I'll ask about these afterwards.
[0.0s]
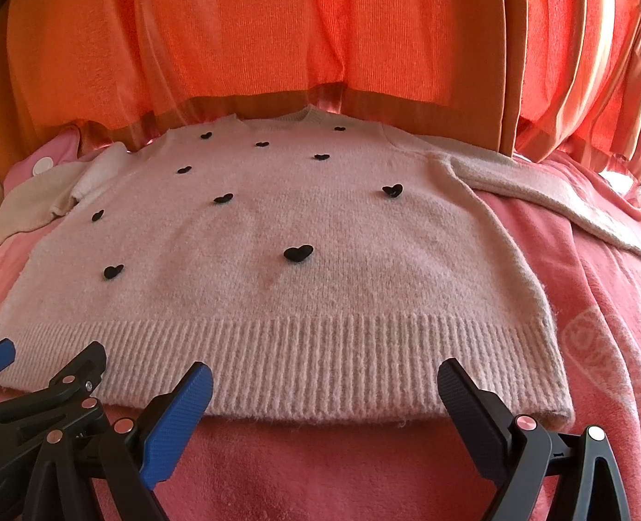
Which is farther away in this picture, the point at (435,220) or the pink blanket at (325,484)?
the point at (435,220)
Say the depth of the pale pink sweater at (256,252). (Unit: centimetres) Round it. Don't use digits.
twenty centimetres
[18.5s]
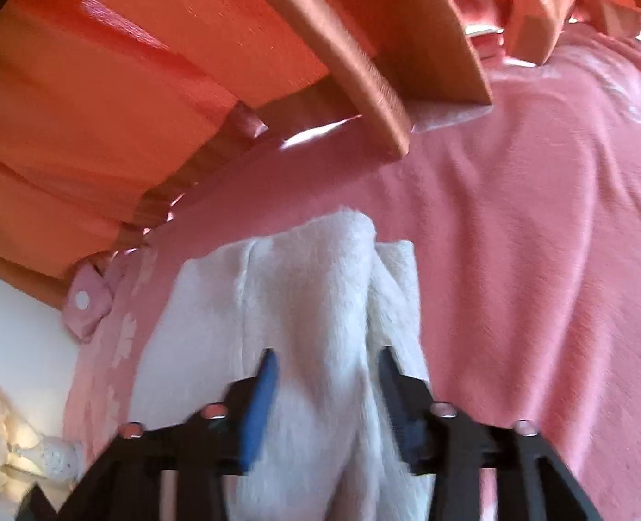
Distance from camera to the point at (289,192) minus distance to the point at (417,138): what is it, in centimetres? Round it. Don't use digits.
seven centimetres
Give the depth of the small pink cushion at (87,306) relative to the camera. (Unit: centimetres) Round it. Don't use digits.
fifty-four centimetres
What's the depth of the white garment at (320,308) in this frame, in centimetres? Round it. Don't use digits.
fourteen centimetres
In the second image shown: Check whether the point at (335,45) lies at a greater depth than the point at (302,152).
no
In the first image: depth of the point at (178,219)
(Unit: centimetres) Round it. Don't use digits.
twenty-four centimetres
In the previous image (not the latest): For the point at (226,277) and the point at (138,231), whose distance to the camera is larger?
the point at (138,231)
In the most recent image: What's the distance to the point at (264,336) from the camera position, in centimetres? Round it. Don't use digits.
sixteen centimetres
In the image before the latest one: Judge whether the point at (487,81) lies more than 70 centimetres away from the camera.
no
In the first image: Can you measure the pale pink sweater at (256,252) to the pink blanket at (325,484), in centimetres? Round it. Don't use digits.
fifteen centimetres
